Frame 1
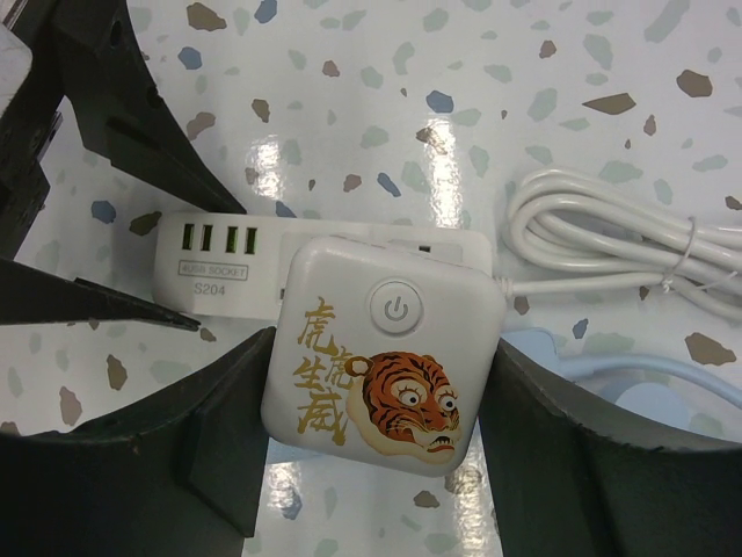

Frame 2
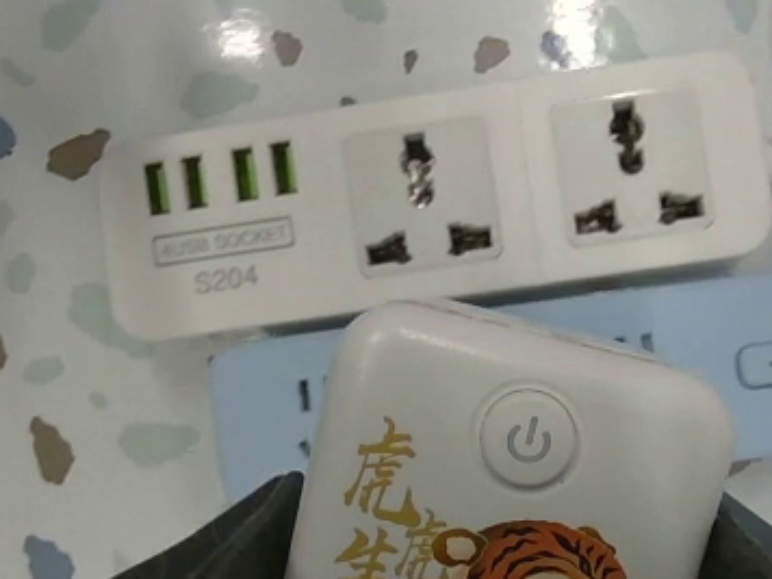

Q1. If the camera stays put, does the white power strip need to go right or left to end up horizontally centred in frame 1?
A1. right

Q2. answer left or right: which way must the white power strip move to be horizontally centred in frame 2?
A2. left

